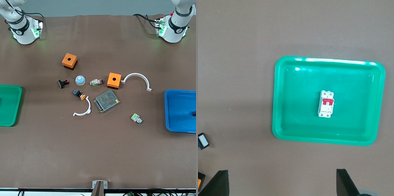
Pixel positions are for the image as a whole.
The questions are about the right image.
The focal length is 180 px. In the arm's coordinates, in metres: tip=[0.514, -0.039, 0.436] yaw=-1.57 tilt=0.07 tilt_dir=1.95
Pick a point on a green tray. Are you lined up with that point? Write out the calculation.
Green tray: pixel (284, 129)
Going straight down, the gripper lands at: (298, 105)
Gap right in the image ≈ -0.049 m
Gap up in the image ≈ -0.080 m
Image right, in the arm's axes = (cos(yaw), sin(yaw)) = (cos(-1.57), sin(-1.57)) = (0.001, -1.000)
Image up, in the arm's axes = (-sin(yaw), cos(yaw)) = (1.000, 0.001)
Move = gap right * image right + gap up * image up = -0.049 * (0.001, -1.000) + (-0.080) * (1.000, 0.001) = (-0.080, 0.049) m
Goal = tip + move = (0.514, -0.039) + (-0.080, 0.049) = (0.434, 0.010) m
Distance to move = sqrt((-0.080)^2 + 0.049^2) = 0.094 m
Lined up (within 0.02 m)? 0.094 >= 0.02, so no
